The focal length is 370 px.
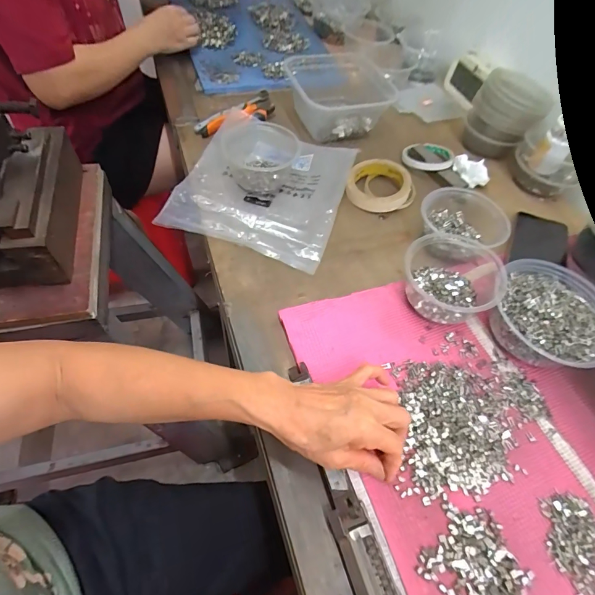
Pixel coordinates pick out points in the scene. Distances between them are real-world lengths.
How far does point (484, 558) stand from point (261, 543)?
1.035 ft

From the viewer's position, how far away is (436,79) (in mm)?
806

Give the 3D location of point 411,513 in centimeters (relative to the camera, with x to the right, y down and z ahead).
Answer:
(10.4, 19.7, 33.6)

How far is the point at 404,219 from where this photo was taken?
56.9 centimetres

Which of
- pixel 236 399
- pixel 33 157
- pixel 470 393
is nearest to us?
pixel 236 399

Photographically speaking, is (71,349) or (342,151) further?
(342,151)

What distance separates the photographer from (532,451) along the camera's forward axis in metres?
0.375

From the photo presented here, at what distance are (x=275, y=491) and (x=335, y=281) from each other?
0.260 metres

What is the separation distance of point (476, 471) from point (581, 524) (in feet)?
0.315

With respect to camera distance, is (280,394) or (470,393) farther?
(470,393)

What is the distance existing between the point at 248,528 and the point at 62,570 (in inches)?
9.25

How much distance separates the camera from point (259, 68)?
0.747 meters

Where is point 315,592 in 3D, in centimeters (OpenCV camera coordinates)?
(1.5, 24.6, 30.8)

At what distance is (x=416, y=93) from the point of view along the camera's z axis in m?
0.787

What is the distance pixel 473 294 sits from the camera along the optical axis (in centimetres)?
45.8

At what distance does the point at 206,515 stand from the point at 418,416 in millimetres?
340

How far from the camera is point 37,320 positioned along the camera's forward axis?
46.7cm

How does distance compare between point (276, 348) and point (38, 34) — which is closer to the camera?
point (276, 348)

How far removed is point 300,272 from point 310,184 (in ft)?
0.551

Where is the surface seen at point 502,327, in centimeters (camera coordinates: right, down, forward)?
(23.2, 3.4, 41.6)

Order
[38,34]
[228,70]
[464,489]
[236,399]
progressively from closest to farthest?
1. [236,399]
2. [464,489]
3. [38,34]
4. [228,70]

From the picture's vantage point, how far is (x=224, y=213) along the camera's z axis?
1.733 ft

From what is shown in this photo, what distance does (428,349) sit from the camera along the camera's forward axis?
0.431 meters
